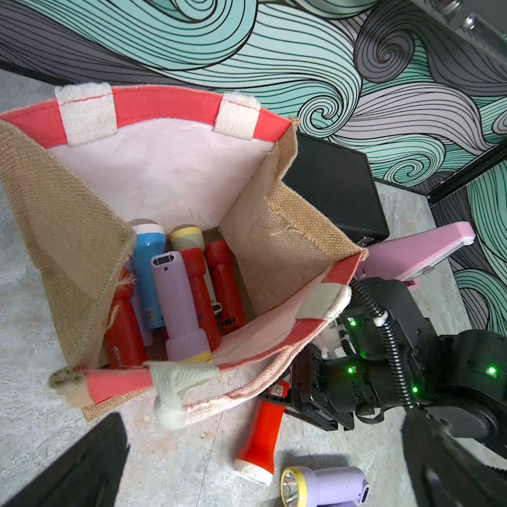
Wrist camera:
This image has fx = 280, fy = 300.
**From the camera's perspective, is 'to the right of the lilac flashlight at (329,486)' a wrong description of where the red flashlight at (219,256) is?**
Yes

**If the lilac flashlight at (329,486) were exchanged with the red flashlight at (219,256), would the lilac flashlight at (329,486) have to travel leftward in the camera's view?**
Yes

